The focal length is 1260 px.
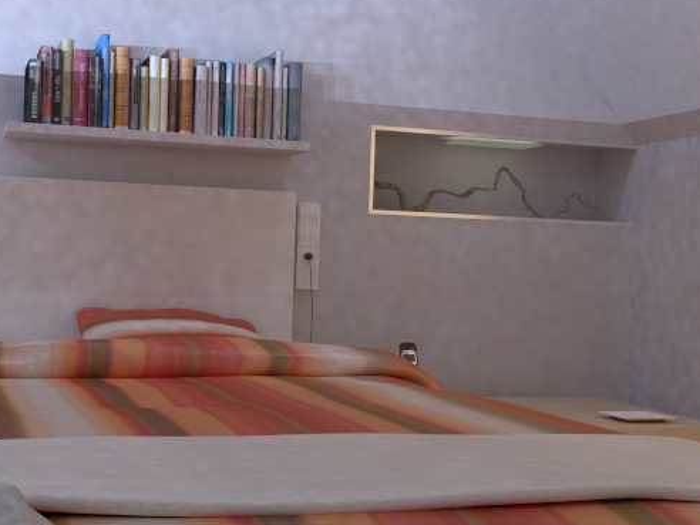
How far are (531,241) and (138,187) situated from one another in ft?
4.63

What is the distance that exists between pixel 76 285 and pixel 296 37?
1.10 m

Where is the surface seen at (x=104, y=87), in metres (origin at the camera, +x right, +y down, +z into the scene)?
(-0.73, -0.52, 3.81)

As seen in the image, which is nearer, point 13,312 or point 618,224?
point 13,312

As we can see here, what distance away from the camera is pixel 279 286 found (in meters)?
4.08

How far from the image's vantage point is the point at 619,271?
15.0 ft

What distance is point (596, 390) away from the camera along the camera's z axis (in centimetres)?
456

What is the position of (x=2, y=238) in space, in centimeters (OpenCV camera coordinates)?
(-104, -7, 382)

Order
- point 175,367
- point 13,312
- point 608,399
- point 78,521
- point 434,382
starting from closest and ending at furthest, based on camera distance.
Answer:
1. point 78,521
2. point 175,367
3. point 434,382
4. point 13,312
5. point 608,399

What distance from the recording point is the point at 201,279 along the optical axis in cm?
400

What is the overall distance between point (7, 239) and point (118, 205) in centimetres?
35

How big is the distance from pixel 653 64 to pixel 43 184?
1.99m

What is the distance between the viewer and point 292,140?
3.98 meters

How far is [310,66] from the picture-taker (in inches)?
166

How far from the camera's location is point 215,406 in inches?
88.6

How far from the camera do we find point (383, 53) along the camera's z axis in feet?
14.1

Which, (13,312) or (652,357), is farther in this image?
(652,357)

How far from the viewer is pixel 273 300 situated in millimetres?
4077

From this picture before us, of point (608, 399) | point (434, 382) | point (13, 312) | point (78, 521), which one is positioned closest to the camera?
point (78, 521)

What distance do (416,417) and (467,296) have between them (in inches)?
88.5

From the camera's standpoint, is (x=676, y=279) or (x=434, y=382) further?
(x=676, y=279)

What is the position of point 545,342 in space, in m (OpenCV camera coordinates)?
(0.70, 0.29, 4.49)

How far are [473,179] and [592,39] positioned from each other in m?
0.71
